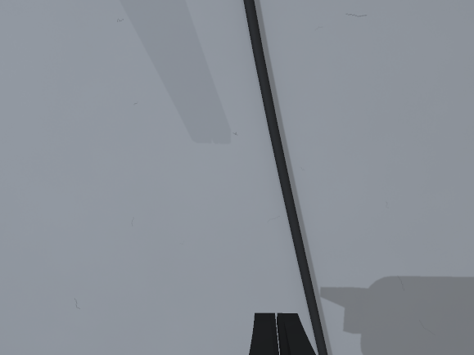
<question>Quick one: depth of pixel x=251, y=274 in cm? A rough figure will do.</question>
<answer>18 cm</answer>
<question>from the fingertips, is pixel x=0, y=289 under 5.6 cm away
(Y/N)</question>
<answer>N</answer>
<question>Are my finger tips less than 7.5 cm off from pixel x=458, y=213? (Y/N)</question>
<answer>N</answer>
<question>Work out how far left or right pixel x=251, y=274 is from the claw. Give it in cm. A rough figure will do.</question>
<answer>left 1 cm</answer>
